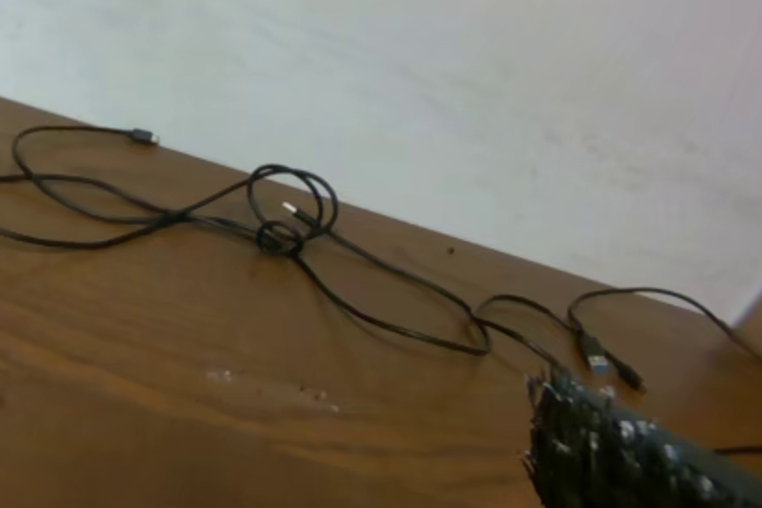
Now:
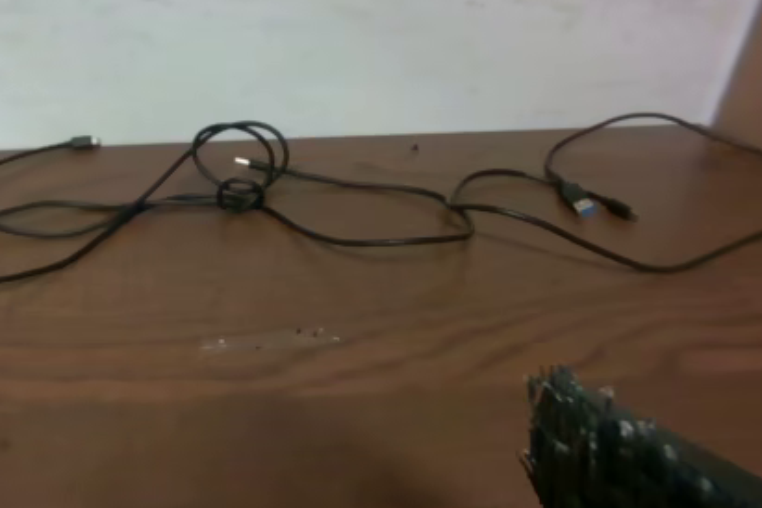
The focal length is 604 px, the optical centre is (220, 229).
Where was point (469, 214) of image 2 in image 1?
[490, 332]
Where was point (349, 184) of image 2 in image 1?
[382, 264]
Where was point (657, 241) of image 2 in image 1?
[658, 421]
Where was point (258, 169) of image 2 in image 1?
[303, 221]
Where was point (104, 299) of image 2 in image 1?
[127, 293]
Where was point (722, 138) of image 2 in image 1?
[743, 343]
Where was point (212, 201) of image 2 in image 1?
[251, 235]
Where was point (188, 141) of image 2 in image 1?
[245, 171]
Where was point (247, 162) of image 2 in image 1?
[294, 210]
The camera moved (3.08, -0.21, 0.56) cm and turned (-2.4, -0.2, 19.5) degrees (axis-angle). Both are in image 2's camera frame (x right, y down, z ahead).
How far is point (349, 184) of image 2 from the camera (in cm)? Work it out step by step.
In image 1: (382, 264)
Lens distortion: small
Without the rotation = (382, 264) rotated by (2.4, 0.2, -19.5) degrees = (382, 183)
Disparity in x = 382 - 349 = 33 px
Pixels from centre = 382 - 220 = 162 px
Depth = (focal length · move right - pixels from centre · move ahead) / disparity = (604 · 3.08 - 162 · 0.56) / 33 = (1860.32 - 90.72) / 33 = 1769.6 / 33 = 53.6 cm
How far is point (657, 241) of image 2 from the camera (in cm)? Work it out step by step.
In image 1: (658, 421)
Lens distortion: small
Without the rotation = (658, 421) rotated by (2.4, 0.2, -19.5) degrees = (693, 238)
Disparity in x = 693 - 657 = 36 px
Pixels from centre = 693 - 220 = 473 px
Depth = (focal length · move right - pixels from centre · move ahead) / disparity = (604 · 3.08 - 473 · 0.56) / 36 = (1860.32 - 264.88) / 36 = 1595.44 / 36 = 44.3 cm
